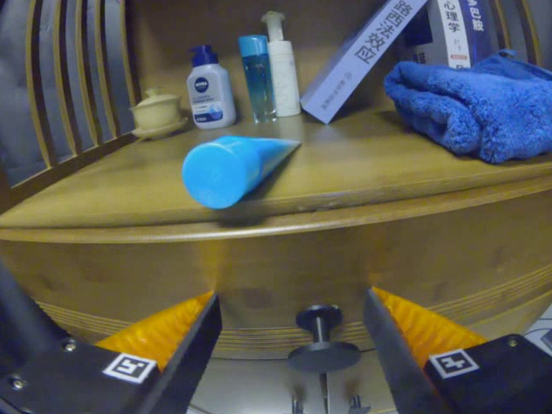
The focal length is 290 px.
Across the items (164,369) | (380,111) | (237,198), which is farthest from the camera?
(380,111)

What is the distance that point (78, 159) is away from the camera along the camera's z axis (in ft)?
0.944

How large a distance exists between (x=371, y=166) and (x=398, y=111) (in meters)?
0.134

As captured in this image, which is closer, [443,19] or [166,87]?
[443,19]

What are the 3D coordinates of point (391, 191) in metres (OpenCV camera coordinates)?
(0.055, -0.008, 0.129)

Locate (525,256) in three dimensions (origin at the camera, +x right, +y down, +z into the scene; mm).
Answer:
(163, 42, 132)

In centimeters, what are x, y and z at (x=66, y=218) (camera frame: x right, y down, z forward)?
(-13.8, 1.1, 15.2)

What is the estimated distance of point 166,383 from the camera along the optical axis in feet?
0.220

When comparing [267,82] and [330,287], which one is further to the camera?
[267,82]

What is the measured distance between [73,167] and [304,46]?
0.397m

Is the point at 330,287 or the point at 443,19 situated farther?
the point at 443,19

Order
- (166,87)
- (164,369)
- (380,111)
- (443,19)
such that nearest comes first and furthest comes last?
(164,369) → (443,19) → (380,111) → (166,87)

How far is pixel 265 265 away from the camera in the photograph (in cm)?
13.2

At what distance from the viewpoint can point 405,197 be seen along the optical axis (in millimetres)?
129

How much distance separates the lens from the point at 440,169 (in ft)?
0.449

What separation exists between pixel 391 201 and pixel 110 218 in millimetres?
152

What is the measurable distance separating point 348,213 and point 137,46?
0.505 meters

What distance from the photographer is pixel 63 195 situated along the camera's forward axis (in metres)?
0.198

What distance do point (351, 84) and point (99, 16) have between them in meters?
0.395

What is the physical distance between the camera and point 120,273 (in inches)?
5.55

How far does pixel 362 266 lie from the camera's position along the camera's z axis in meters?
0.130

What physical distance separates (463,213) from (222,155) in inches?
4.53

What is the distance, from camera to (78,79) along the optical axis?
0.278 meters
